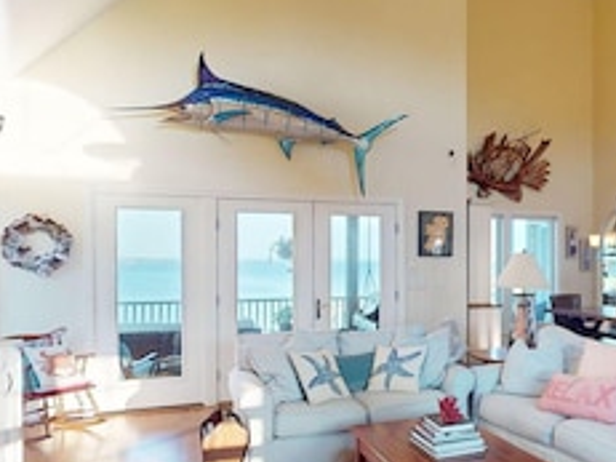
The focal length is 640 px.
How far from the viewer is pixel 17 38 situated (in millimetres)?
5454

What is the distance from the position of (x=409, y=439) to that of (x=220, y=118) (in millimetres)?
3841

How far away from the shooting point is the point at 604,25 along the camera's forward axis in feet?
27.6

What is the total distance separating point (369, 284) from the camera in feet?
22.7

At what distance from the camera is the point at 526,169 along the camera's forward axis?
321 inches

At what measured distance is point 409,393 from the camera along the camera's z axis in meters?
4.33

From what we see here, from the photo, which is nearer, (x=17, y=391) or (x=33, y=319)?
(x=17, y=391)

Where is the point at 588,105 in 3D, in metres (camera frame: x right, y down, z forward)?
(4.09, -1.83, 8.66)

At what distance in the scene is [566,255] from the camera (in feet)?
27.5

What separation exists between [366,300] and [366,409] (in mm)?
2803

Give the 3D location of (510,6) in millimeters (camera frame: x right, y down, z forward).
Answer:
(2831, -3064, 8467)

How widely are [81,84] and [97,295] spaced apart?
188cm

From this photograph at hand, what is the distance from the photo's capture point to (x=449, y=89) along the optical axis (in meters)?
7.05

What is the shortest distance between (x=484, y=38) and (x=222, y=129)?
3.92 metres

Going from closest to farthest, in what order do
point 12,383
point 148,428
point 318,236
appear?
point 12,383
point 148,428
point 318,236

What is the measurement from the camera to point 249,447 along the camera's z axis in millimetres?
3963

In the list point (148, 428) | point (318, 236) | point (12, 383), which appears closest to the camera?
point (12, 383)

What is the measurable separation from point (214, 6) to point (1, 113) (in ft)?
6.73

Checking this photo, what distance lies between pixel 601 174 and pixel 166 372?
6.10m

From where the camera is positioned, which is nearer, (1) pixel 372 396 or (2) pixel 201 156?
(1) pixel 372 396

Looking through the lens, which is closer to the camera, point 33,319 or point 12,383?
point 12,383

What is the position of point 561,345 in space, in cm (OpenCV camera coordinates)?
(172, 77, 400)

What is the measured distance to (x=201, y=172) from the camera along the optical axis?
21.7ft
